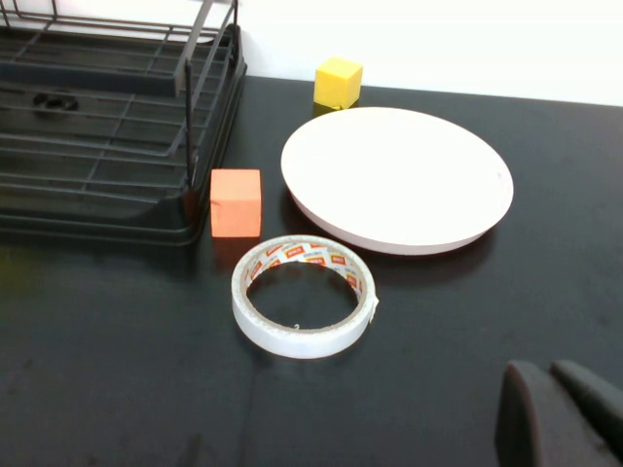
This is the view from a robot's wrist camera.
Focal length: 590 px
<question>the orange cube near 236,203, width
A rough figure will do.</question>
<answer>4 cm</answer>
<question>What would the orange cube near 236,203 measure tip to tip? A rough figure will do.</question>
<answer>5 cm</answer>
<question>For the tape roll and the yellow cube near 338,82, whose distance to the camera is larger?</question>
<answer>the yellow cube</answer>
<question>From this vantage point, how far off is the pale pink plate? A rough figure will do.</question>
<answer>52 cm</answer>
